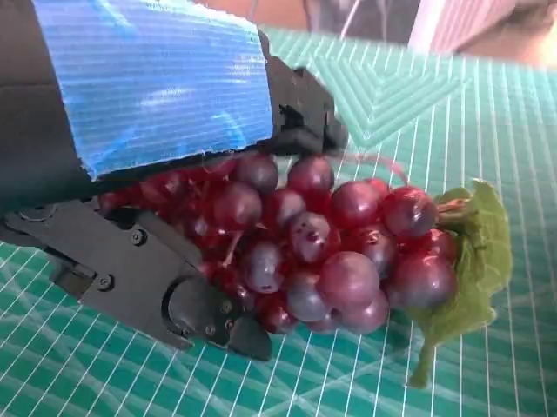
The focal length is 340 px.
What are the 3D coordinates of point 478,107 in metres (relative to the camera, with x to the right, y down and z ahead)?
(0.143, -0.074, 0.241)

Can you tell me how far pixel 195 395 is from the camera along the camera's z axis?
119mm

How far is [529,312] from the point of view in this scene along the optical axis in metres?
0.141

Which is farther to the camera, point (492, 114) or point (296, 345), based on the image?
point (492, 114)

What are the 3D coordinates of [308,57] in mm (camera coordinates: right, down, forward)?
(27, -131, 291)

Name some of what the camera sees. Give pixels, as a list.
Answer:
- grapes [331,251]

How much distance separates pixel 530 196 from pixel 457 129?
64 mm

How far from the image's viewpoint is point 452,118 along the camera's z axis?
23.3cm

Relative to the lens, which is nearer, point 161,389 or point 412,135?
point 161,389

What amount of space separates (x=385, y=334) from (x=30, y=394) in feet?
0.433

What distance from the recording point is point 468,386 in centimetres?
12.2

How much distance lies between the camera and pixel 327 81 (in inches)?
10.44

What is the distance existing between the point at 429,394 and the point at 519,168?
5.91 inches

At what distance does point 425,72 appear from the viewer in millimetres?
275

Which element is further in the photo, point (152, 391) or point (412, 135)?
point (412, 135)

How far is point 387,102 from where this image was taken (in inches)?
9.67

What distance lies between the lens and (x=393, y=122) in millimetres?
229

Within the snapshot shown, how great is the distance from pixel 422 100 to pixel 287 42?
13.7 cm
